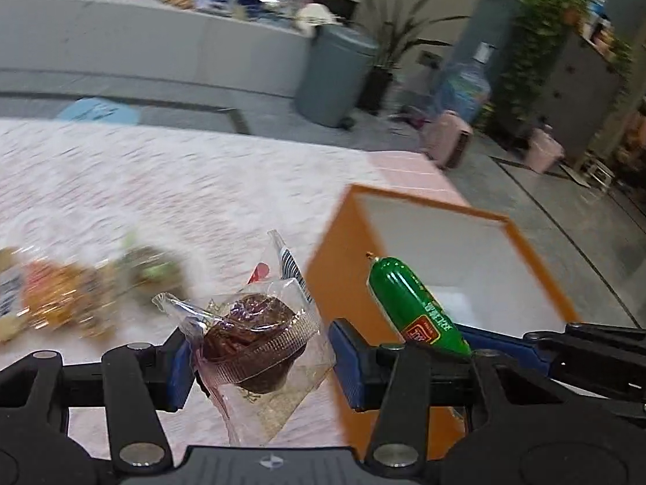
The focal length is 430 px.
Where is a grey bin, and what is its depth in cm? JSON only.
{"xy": [344, 51], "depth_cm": 156.3}
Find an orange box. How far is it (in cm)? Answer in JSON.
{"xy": [469, 255], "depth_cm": 45.2}
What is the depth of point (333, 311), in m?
0.352
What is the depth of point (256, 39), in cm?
163.5
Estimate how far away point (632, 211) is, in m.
2.871
